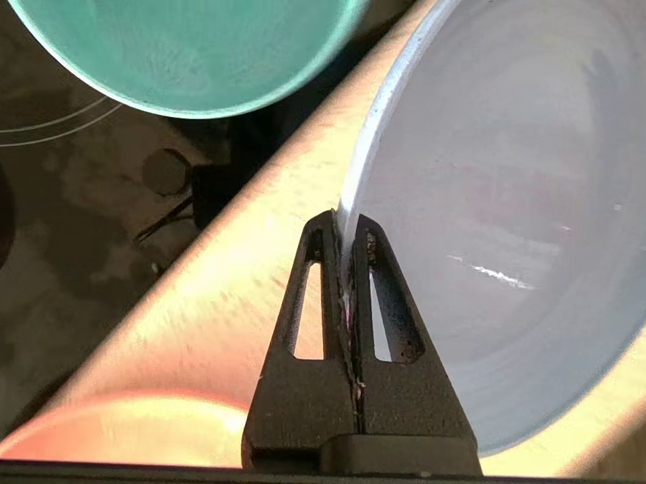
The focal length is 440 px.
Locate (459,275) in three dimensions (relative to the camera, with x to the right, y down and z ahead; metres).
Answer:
(0.064, 0.016, 0.208)

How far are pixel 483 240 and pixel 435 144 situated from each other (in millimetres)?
63

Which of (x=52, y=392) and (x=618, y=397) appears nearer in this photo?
(x=52, y=392)

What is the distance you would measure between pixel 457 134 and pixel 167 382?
0.179m

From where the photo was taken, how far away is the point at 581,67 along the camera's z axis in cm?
19.1

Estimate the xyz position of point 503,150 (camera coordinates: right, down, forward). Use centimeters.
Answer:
(7.8, -4.0, 19.4)

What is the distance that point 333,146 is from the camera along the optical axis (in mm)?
217

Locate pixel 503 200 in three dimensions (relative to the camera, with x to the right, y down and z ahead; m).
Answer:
(0.083, -0.019, 0.207)

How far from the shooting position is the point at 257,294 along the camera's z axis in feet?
0.729

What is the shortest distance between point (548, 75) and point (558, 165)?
4.2 cm

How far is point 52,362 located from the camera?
8.56 inches

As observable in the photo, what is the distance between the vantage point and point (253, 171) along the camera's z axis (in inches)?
8.95

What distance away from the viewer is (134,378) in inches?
8.30

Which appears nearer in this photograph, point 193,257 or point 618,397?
point 193,257

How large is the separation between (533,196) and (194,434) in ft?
0.705

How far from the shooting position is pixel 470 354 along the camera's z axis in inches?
8.72

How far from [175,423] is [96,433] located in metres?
0.039

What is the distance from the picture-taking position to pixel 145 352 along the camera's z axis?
0.693 ft

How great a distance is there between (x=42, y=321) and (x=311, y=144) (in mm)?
166

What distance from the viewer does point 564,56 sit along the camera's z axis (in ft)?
0.610
